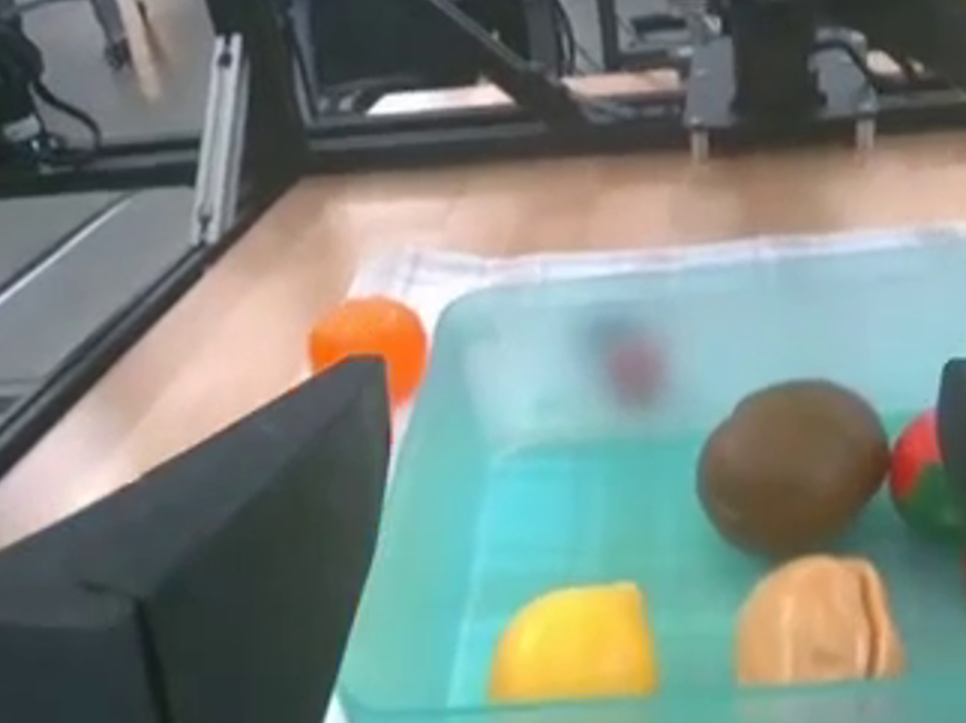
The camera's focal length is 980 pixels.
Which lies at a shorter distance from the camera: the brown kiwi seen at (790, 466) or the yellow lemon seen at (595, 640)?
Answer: The yellow lemon
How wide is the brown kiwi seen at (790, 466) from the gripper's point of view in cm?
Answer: ~6.1 cm
